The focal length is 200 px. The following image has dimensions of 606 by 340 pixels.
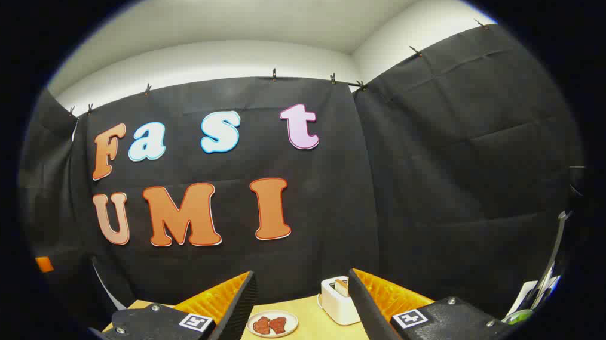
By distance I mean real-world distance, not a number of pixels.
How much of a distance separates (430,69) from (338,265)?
4.097 feet

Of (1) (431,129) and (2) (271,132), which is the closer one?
(1) (431,129)

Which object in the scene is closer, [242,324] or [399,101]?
[242,324]

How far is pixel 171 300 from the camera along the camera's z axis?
0.565 meters

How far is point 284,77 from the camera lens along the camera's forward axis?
104.4 centimetres

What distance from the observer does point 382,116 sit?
1.005m

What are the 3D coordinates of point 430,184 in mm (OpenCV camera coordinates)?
(574, 58, 720)

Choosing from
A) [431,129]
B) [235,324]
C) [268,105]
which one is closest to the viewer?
[235,324]

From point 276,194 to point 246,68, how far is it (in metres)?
1.104

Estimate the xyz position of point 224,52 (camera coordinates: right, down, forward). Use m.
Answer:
(-0.605, -1.092, 1.154)

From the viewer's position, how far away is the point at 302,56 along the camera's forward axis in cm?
150.4

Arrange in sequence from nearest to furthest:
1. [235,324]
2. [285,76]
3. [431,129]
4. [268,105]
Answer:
1. [235,324]
2. [431,129]
3. [268,105]
4. [285,76]

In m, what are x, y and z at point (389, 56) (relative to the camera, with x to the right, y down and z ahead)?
(0.837, -1.287, 1.402)

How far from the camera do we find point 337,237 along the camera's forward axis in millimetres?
896

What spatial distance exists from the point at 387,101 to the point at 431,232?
32.29 inches

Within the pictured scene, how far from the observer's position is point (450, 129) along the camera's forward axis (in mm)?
622

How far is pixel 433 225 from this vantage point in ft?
2.205

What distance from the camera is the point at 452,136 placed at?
2.030 ft

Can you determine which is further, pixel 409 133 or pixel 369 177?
pixel 369 177

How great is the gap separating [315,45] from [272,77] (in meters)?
1.216

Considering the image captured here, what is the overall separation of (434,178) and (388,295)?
0.815 m

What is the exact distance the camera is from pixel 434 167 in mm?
711

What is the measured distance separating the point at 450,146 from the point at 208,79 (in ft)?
4.448
